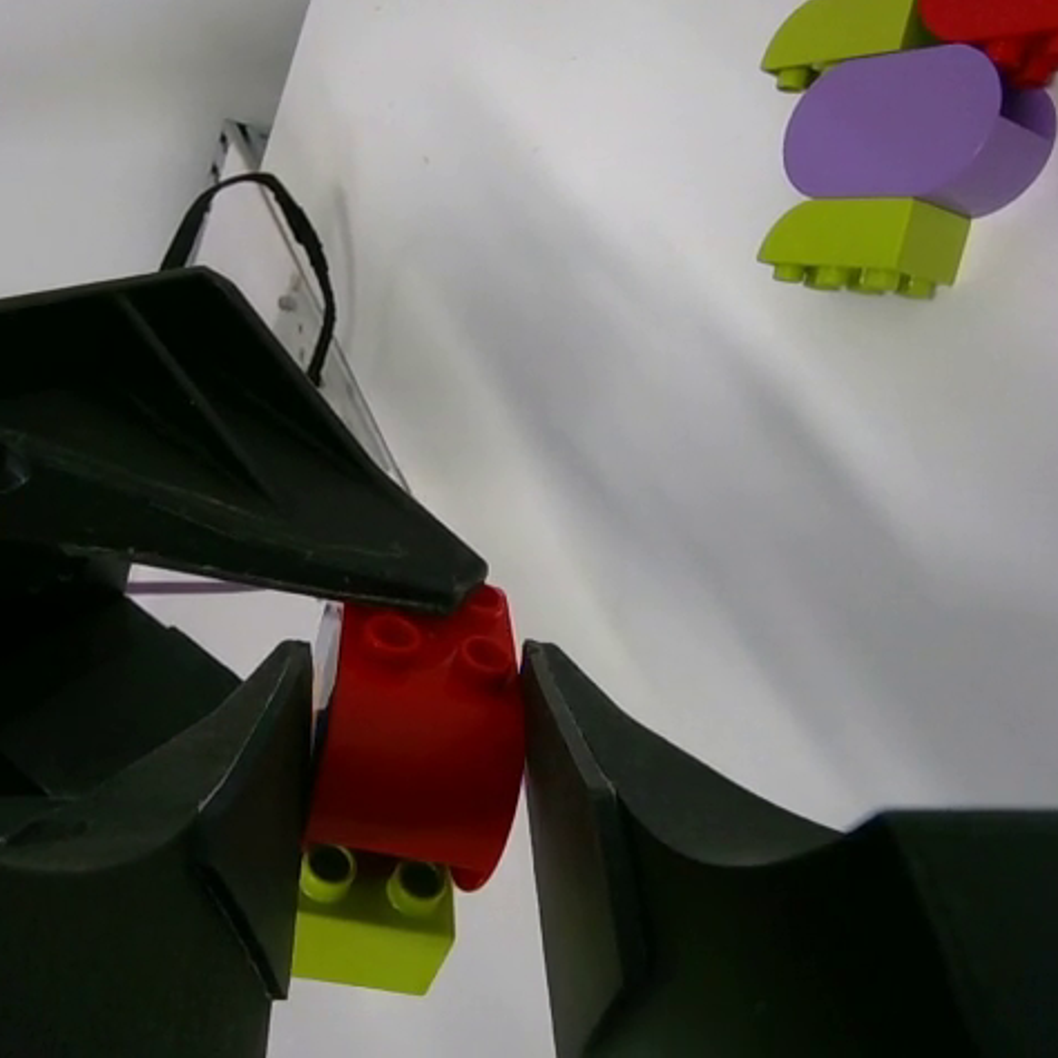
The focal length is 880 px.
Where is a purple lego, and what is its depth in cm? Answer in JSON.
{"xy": [925, 126], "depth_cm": 23.2}
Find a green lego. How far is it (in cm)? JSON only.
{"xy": [867, 244], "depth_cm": 24.6}
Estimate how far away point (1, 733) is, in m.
0.176
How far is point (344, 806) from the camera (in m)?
0.128
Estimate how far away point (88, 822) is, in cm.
7.4
